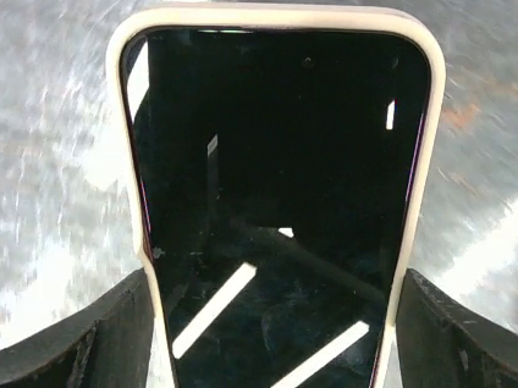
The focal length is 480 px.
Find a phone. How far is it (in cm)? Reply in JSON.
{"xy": [279, 123], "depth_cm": 11.2}
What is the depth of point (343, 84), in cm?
10.6
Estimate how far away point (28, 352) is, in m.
0.086
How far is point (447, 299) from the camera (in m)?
0.116
